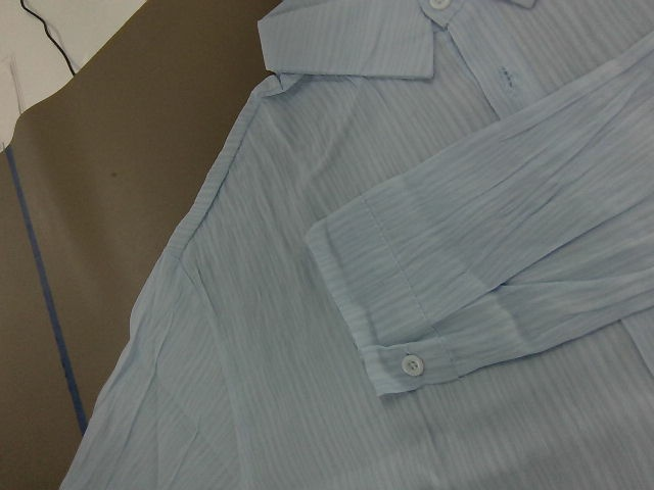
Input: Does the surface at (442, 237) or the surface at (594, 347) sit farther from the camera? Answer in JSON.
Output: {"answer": "surface at (442, 237)"}
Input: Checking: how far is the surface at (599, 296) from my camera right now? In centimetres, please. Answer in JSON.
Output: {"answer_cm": 23.3}
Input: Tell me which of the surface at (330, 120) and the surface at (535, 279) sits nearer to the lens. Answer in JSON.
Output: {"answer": "surface at (535, 279)"}
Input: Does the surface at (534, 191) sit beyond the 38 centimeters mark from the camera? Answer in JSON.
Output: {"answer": false}
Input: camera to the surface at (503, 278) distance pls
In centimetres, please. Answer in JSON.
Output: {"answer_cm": 25.5}
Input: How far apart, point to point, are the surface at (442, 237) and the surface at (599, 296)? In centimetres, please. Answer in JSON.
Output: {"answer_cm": 8.4}
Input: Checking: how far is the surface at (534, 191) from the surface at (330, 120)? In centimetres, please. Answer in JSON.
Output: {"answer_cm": 13.6}
